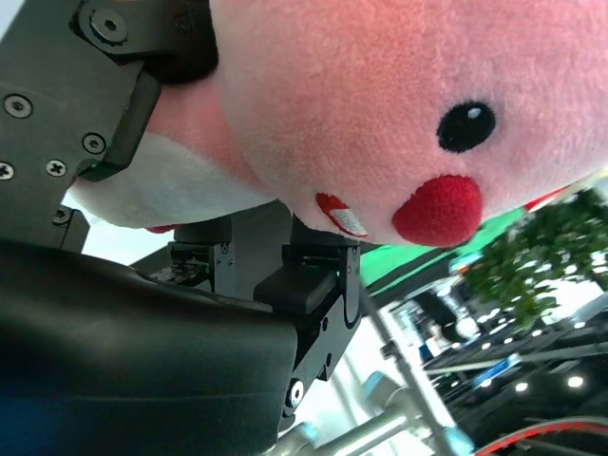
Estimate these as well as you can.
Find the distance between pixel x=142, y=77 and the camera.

I'd say 7.2 cm.

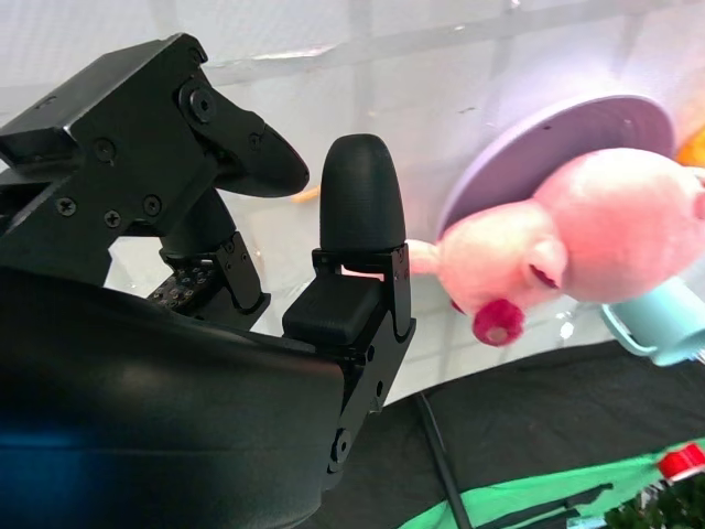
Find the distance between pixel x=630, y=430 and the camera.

I'd say 84.9 cm.

